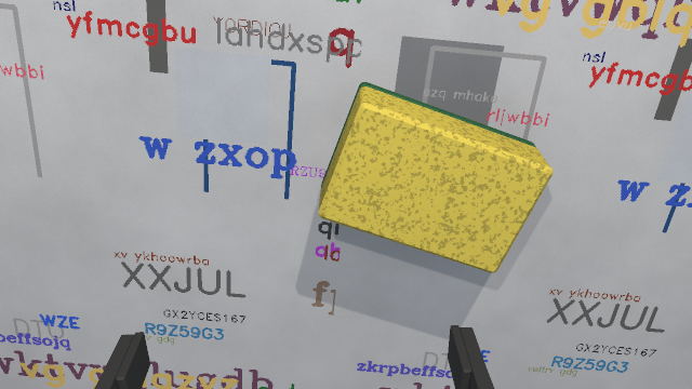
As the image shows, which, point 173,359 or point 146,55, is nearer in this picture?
point 146,55

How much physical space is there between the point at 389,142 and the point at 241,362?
17.0 cm

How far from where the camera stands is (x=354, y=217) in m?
0.261

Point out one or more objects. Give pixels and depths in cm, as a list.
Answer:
- sponge [431, 179]: 25.3 cm

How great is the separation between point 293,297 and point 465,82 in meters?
0.144

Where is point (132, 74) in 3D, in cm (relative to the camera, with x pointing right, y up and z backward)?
(-9.5, 5.4, -26.7)

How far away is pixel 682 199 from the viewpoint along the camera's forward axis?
0.957 feet

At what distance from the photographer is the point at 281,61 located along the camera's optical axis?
26.4 centimetres

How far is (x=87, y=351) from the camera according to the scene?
0.339 metres

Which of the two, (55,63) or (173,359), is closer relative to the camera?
(55,63)

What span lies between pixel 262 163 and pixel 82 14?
100 mm

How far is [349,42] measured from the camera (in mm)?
260

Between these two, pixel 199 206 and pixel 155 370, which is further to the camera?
pixel 155 370

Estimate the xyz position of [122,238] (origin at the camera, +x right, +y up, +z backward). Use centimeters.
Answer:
(-11.4, -2.2, -30.5)

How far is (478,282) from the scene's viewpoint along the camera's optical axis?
315 mm

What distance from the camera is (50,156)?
28.5 centimetres

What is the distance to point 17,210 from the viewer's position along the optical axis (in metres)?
0.299

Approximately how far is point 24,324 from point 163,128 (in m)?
0.149
